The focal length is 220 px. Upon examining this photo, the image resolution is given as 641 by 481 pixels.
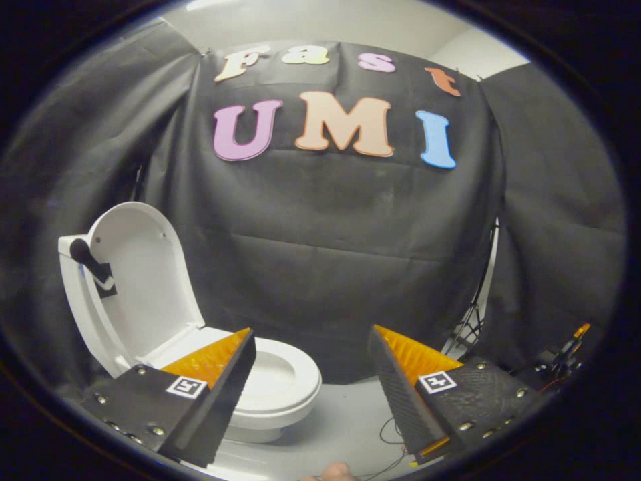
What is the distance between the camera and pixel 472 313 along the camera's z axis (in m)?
0.839

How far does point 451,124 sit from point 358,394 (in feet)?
4.389

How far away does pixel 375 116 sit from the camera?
68.9cm

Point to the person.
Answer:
(337, 471)

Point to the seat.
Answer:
[300,374]

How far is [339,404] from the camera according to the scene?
57.5 cm

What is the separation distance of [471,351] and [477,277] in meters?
0.423

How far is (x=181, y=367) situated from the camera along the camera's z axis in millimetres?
79

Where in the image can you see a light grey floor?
(340, 421)

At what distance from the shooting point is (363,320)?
739mm

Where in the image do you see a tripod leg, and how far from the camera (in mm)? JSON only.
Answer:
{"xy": [471, 314], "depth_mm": 802}

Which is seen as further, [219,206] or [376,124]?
[219,206]

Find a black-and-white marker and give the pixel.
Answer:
[95, 265]

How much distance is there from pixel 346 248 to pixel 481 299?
0.779 m

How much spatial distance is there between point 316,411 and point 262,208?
2.813 feet

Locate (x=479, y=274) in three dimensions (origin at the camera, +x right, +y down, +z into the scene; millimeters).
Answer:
(709, 161, 774)

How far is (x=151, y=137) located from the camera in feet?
2.046

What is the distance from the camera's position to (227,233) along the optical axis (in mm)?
774

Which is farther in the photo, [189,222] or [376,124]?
[189,222]

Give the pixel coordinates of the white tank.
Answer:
(73, 294)

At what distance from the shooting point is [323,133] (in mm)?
710

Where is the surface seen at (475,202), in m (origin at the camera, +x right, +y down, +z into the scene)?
(0.618, -0.183, 0.706)
